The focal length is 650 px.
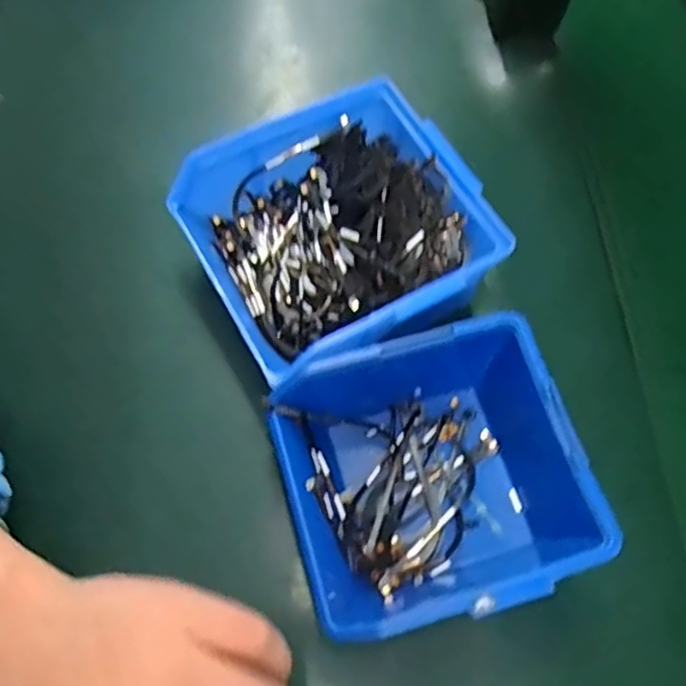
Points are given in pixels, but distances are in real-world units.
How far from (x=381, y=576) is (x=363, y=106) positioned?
0.810 feet

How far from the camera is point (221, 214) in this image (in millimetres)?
367

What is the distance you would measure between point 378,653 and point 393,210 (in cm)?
23.0

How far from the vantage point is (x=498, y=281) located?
37.7cm

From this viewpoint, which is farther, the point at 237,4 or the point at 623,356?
the point at 237,4

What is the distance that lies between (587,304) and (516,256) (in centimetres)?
5.0

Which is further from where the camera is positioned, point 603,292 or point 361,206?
point 603,292

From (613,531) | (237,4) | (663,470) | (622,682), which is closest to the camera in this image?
(613,531)

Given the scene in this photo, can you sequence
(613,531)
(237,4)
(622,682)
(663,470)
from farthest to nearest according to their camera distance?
(237,4)
(663,470)
(622,682)
(613,531)

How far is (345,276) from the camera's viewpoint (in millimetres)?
336

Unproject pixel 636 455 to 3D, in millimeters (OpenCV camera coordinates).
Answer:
(162, 62, 357)

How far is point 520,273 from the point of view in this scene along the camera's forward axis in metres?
0.381

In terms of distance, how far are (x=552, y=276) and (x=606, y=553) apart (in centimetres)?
17.3

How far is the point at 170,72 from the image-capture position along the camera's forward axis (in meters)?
0.802

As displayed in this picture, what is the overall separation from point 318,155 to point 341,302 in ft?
0.286

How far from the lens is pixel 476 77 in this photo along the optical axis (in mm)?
442

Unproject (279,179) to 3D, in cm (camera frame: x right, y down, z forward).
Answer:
(-3.5, -9.1, 35.8)

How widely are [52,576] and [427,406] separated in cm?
19.3

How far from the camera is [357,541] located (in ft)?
0.976

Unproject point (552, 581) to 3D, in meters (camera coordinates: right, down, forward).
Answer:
(0.083, 0.095, 0.258)

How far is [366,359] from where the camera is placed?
0.291m

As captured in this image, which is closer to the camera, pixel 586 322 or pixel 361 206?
pixel 361 206

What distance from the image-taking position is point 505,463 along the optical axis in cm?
33.4
